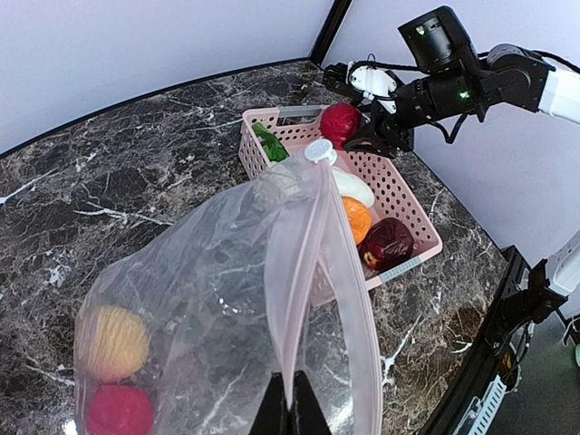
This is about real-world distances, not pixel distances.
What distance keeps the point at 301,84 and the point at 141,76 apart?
0.350 m

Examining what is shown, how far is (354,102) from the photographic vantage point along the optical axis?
1.434 ft

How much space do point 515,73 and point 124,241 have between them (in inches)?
19.29

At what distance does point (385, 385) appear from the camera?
0.361 m

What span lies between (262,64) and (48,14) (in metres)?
0.480

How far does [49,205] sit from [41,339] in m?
0.184

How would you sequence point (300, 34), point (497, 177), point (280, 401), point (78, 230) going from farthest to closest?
point (300, 34) > point (497, 177) > point (78, 230) > point (280, 401)

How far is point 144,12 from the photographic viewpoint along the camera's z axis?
39.5cm

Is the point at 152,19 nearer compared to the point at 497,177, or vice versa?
the point at 152,19

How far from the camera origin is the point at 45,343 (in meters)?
0.265

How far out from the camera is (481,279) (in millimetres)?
520

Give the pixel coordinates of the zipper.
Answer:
[295,271]

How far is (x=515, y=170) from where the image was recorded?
55.4cm

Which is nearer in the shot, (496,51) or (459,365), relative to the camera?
(496,51)

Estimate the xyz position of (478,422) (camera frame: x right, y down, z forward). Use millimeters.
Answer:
(317, 328, 355)

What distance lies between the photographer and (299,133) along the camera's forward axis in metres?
0.518

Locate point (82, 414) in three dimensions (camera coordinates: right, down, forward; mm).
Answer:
(-214, 210, 238)

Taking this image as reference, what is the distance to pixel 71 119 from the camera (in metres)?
0.448
